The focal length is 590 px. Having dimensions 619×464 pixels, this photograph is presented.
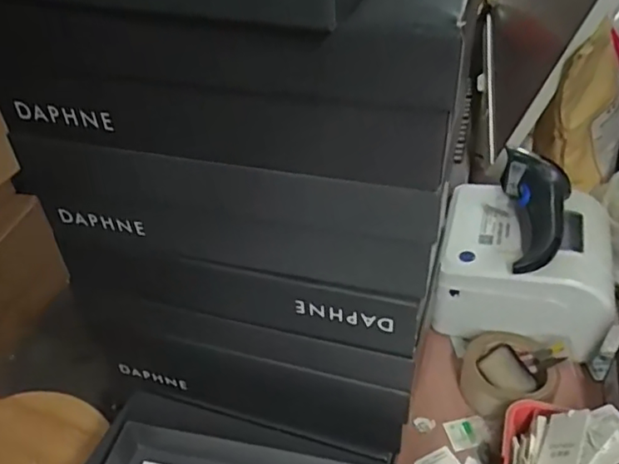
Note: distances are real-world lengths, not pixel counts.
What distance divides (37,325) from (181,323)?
127.0cm

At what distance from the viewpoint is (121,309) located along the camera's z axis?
19.97 inches

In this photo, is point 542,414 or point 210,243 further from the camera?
point 542,414

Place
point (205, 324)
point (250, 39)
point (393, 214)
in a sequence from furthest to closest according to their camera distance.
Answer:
point (205, 324) → point (393, 214) → point (250, 39)

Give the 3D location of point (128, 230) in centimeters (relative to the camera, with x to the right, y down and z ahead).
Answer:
(-13.6, -0.1, 44.2)

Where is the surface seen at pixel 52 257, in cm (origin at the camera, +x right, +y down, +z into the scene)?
(-69.5, 6.9, 159.0)

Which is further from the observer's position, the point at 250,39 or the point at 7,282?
the point at 7,282

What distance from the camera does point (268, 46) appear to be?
29.3 centimetres

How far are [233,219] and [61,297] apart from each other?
4.530 ft

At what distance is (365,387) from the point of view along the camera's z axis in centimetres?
46.7

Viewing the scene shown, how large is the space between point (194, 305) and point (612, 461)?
1.222ft

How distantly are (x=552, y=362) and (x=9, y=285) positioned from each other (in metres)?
1.359

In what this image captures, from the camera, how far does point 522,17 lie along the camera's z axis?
3.956 feet

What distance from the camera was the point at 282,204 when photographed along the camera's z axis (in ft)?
1.223

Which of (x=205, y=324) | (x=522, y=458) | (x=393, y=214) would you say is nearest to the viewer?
(x=393, y=214)

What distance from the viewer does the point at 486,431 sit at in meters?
0.618

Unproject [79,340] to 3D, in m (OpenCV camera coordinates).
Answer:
(-0.643, 0.303, 1.640)

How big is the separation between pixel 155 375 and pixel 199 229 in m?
0.214

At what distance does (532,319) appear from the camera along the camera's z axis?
0.673 m

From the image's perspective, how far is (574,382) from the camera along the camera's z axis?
671mm

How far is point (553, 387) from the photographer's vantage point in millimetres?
630

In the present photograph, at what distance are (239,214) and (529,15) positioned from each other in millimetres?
1018

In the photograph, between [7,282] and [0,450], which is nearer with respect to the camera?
[0,450]
